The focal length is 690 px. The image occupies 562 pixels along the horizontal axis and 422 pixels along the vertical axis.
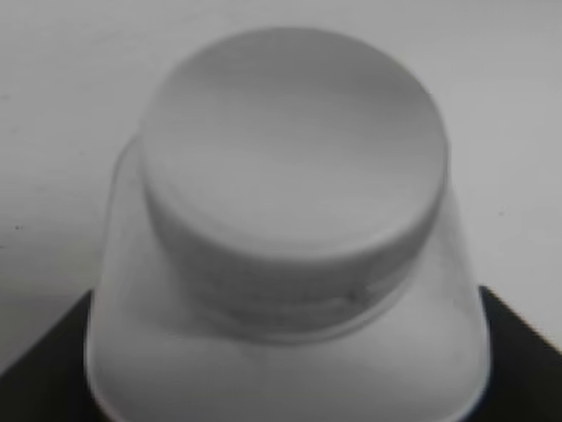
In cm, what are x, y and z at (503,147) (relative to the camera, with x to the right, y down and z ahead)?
(6.9, -2.0, 21.7)

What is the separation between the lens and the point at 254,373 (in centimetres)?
8.7

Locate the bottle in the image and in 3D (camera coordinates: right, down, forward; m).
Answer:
(286, 367), at (0.001, 0.019, 0.087)

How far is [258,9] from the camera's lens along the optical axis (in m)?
0.246

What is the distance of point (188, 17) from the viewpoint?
0.242 metres

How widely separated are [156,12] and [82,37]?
28 mm

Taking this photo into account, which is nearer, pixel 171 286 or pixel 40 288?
pixel 171 286

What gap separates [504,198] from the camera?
207 mm

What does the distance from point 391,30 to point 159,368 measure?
0.185 metres

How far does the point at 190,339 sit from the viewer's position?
87mm

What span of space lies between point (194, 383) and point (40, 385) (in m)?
0.020

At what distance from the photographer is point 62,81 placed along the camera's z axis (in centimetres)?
22.4

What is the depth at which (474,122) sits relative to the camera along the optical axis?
8.72 inches

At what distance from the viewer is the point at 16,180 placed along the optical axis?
0.666ft

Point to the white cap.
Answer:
[292,153]

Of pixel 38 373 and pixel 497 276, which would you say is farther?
pixel 497 276

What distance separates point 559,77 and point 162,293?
7.46 inches

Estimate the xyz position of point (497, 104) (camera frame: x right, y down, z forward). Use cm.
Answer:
(7.1, -3.5, 22.6)

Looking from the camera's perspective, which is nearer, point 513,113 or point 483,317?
point 483,317
